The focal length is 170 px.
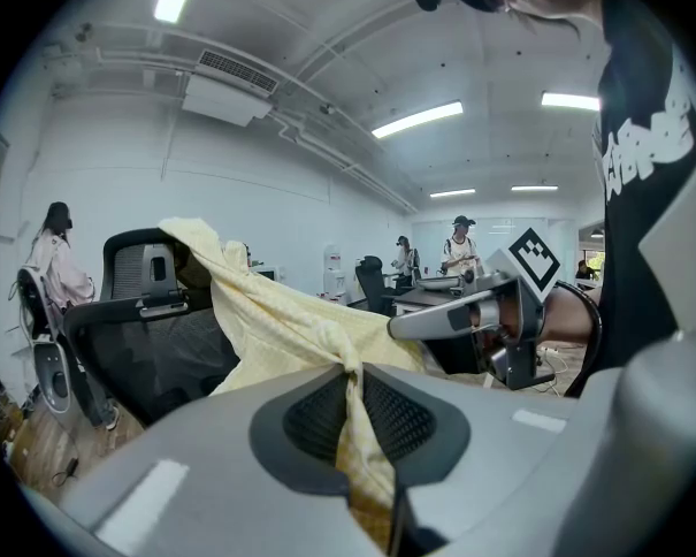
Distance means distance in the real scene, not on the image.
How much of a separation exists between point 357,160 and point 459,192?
297.0cm

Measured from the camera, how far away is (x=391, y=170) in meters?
4.138

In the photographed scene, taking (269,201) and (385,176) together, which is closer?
(269,201)

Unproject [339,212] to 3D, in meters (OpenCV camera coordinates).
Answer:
(-0.170, -1.362, 3.419)

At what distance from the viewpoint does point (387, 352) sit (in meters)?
0.160

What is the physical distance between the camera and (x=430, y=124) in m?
2.500

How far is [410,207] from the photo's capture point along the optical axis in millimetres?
5151

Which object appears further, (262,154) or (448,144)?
(448,144)

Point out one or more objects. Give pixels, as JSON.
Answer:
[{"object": "headrest", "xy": [146, 266]}]

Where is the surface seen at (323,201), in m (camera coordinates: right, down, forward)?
(-0.459, -1.439, 3.079)

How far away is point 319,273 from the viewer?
3125 millimetres

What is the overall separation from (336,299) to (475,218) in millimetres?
5086

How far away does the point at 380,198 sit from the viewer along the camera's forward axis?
4.621m

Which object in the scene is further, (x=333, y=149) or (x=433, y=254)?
(x=433, y=254)

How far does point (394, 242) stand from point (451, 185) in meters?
2.763

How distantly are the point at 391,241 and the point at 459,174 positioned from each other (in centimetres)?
302.6

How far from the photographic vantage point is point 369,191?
13.778 feet

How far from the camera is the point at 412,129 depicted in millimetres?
2706
